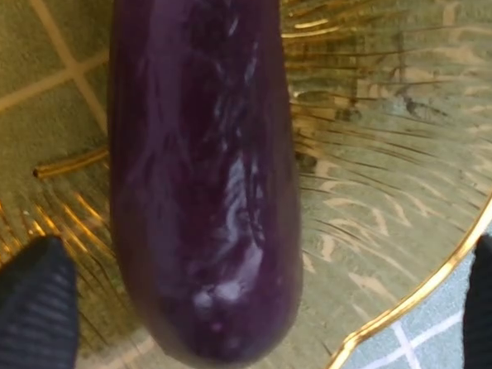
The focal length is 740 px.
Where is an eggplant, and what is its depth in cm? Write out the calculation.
Position in the image: (202, 153)
Edge pixels: (109, 87), (285, 80)
Span in pixels = sqrt((285 - 109)^2 + (87 - 80)^2) = 176 px
Real span ≈ 3.7 cm
Distance = focal length * real span / span in pixels = 740 * 3.7 / 176 = 15.6 cm
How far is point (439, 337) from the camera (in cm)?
22.3
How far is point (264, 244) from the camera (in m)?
0.15
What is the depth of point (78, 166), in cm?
18.7
